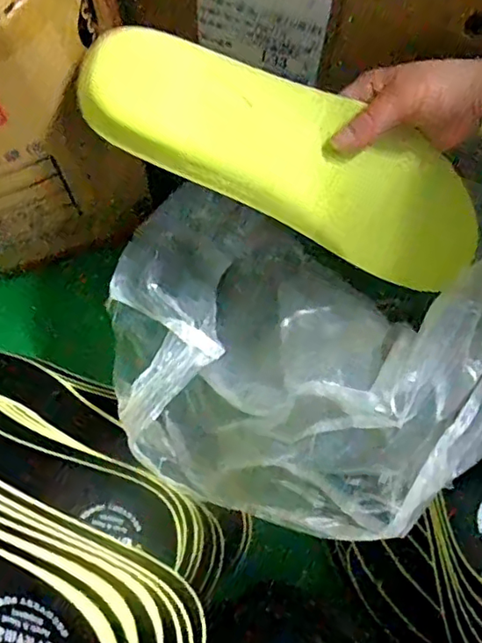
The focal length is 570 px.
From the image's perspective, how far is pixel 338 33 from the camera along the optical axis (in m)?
0.391

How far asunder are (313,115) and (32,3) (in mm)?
170

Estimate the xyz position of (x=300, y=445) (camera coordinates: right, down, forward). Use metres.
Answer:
(0.030, 0.063, 0.294)

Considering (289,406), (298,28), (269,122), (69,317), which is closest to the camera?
(289,406)

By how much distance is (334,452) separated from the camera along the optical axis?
0.285m

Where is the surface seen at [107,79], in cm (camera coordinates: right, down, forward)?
(-7.6, -13.9, 32.1)

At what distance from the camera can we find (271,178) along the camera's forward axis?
1.151ft

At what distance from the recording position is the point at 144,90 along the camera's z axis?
1.062 ft

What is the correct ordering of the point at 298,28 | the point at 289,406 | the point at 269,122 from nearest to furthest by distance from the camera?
1. the point at 289,406
2. the point at 269,122
3. the point at 298,28

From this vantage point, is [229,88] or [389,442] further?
[229,88]

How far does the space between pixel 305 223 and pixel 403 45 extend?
0.149 meters

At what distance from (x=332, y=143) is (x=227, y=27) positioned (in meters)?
0.151

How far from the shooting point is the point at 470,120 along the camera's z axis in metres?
0.354

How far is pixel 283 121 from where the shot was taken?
34.4 cm

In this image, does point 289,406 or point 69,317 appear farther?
point 69,317

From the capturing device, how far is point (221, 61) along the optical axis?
33.3cm

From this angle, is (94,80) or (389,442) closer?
(389,442)

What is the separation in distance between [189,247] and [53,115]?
6.40 inches

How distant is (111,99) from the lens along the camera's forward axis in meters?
0.326

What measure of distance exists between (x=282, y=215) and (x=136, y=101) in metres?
0.112

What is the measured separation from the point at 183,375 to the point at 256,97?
0.575ft

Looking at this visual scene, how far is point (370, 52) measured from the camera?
402 mm

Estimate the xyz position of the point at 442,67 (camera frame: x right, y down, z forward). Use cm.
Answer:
(12.6, -15.9, 34.2)
